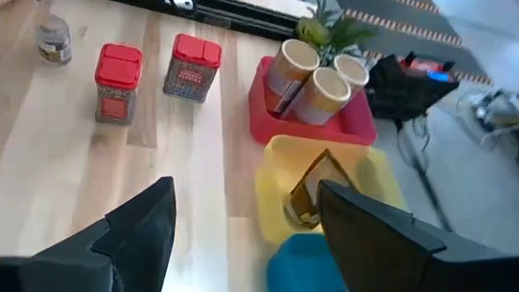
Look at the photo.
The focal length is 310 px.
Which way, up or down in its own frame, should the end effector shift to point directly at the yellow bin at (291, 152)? down
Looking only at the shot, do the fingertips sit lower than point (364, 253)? no
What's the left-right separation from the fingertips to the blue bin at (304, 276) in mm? 92 right
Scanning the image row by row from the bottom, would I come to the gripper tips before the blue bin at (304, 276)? no
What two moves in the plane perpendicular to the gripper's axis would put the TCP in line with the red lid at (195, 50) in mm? 48 left, then 21 up
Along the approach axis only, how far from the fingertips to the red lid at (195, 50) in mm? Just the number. 348
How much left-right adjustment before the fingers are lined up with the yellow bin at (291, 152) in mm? 87 right
